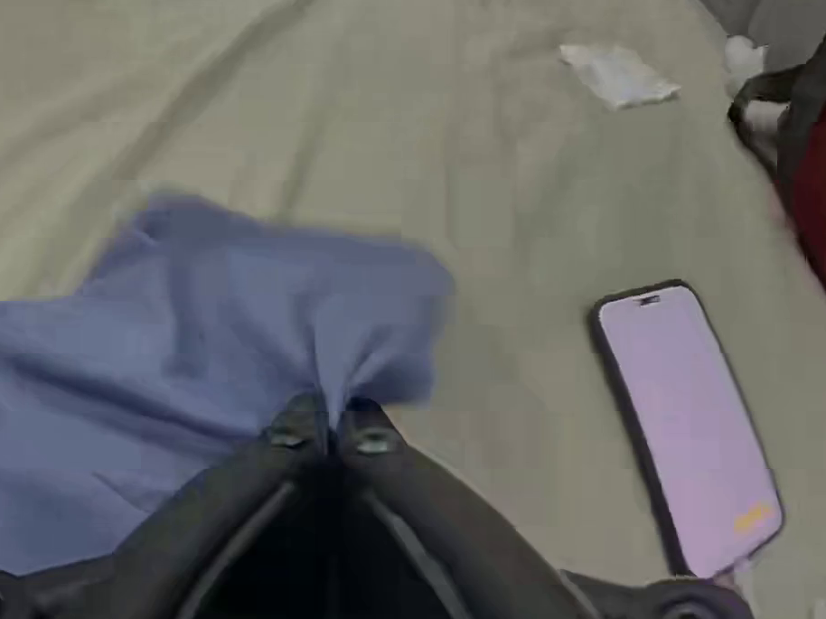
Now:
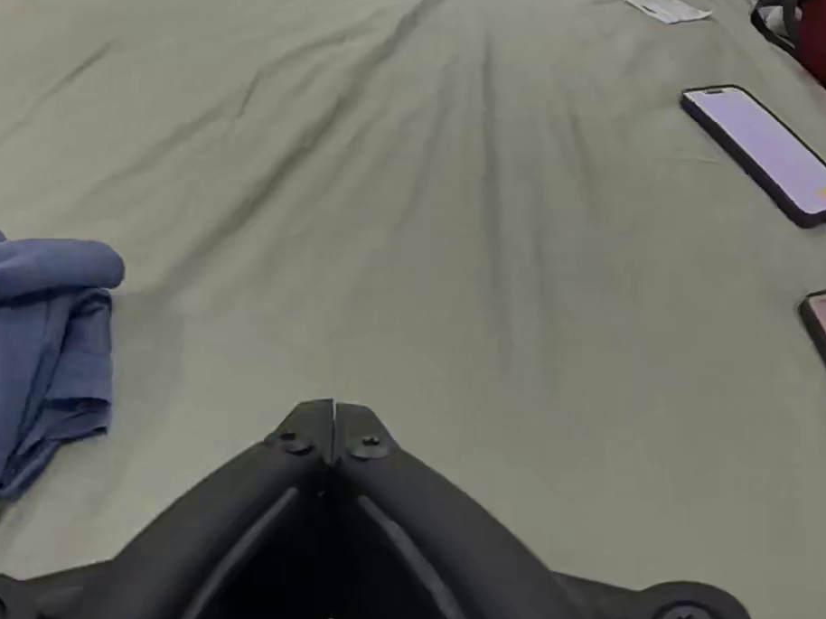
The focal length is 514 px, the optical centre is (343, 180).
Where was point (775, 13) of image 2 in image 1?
[769, 115]
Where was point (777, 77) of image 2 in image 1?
[746, 235]
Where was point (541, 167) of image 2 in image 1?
hidden
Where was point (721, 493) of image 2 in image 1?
out of view
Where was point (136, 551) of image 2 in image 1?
on the gripper
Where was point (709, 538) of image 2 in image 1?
out of view
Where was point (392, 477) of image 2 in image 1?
on the gripper
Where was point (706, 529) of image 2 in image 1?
out of view
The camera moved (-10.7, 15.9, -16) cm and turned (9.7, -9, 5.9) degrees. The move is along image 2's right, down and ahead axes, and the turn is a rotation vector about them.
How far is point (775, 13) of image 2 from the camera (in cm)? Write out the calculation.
Same point in image 1: (769, 115)
Lens distortion: too large to triangulate
Estimated depth: about 45.6 cm
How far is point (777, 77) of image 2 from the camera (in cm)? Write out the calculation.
Same point in image 1: (746, 235)
Lens distortion: too large to triangulate
Estimated depth: about 39.9 cm
